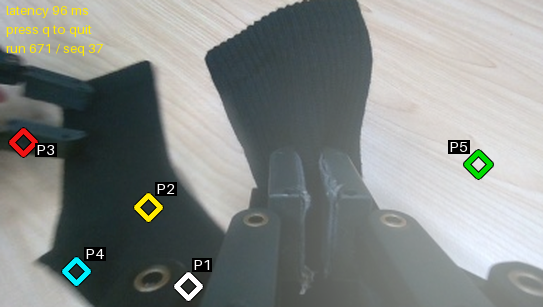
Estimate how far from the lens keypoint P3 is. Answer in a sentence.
Looking through the camera, keypoint P3 is about 18.5 cm away.
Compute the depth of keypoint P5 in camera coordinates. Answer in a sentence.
From the lens, keypoint P5 is about 18.2 cm away.
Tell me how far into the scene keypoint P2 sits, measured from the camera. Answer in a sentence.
Keypoint P2 sits 19.3 cm from the camera.
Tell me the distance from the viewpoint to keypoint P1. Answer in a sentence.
Seen from the camera, keypoint P1 lies at a depth of 5.9 cm.
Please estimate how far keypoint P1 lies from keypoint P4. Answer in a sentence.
Keypoint P1 and keypoint P4 sit about 16.5 cm from each other.
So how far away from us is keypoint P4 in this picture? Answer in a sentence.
From the viewpoint of this photo, keypoint P4 is 18.2 cm away.
